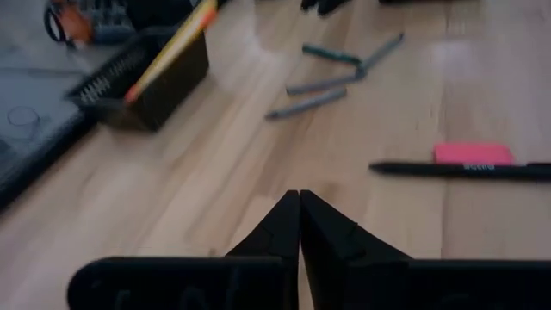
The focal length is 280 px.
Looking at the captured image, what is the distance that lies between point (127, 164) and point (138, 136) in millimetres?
43

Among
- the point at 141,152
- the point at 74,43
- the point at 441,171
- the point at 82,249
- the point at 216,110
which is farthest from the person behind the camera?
the point at 74,43

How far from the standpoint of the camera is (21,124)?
227.2cm

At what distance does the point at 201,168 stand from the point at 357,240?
0.707ft

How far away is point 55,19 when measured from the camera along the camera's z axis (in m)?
3.203

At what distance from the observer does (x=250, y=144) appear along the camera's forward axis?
269 millimetres

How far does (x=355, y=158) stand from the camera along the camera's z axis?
0.759 ft

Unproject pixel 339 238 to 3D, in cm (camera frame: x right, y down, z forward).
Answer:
(1.5, 1.9, 6.7)

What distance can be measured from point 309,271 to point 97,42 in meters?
3.959

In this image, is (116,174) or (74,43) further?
(74,43)

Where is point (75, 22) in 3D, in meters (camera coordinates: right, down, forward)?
(-2.260, -1.512, 3.089)

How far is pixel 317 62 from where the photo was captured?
341mm

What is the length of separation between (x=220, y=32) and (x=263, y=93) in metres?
0.212

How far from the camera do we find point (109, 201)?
25.7 cm

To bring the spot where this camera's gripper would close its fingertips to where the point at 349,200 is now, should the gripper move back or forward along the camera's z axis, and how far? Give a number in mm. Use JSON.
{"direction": "forward", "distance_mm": 97}

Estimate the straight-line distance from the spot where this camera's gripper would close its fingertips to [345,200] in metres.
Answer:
0.107

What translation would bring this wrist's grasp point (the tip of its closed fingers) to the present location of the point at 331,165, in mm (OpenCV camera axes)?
(35, -13, 122)

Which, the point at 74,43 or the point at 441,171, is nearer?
the point at 441,171

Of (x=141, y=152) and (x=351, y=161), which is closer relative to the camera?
(x=351, y=161)

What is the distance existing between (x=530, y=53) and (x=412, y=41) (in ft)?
0.361

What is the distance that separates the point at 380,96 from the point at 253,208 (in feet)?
0.548

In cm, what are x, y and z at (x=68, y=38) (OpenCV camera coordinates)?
(-252.3, -144.5, 333.4)

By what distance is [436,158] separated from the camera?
20.9 cm

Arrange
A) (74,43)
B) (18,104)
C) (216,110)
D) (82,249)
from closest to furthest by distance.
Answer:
(82,249) → (216,110) → (18,104) → (74,43)

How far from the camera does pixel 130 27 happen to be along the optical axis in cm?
275.6

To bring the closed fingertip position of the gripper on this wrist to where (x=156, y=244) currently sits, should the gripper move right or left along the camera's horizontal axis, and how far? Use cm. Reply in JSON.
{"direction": "left", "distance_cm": 10.4}

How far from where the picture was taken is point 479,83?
0.259 metres
